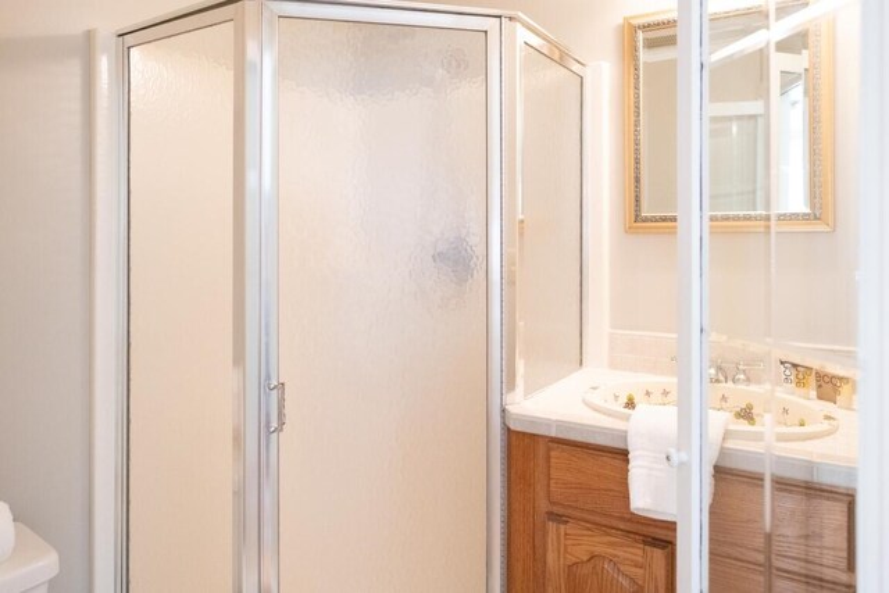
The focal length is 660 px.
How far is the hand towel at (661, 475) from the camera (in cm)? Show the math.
Opposite edges: (672, 405), (672, 522)
Real size ~ 25.0 cm
Size in pixels = 522 - 405 = 117 px
Distance = focal length * real size / size in pixels = 660 * 25.0 / 117 = 141.0 cm
